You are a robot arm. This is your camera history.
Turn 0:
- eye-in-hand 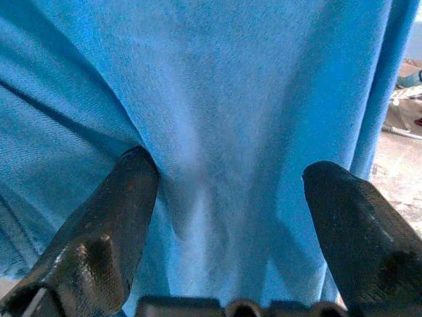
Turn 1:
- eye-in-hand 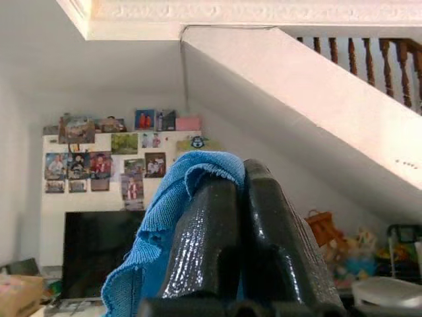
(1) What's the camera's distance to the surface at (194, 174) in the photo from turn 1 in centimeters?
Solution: 7.7
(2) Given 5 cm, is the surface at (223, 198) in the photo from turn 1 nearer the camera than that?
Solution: no
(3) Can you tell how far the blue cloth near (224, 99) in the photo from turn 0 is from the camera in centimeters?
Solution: 9.6
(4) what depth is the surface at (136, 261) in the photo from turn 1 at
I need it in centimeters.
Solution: 8.2
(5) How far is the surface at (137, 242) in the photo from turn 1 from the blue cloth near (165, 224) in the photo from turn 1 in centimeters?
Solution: 1.5
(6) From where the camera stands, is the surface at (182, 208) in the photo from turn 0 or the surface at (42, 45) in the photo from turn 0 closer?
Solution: surface at (42, 45) in the photo from turn 0
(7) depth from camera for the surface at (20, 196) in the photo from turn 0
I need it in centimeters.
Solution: 9.0
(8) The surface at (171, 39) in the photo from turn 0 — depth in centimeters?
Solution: 7.9
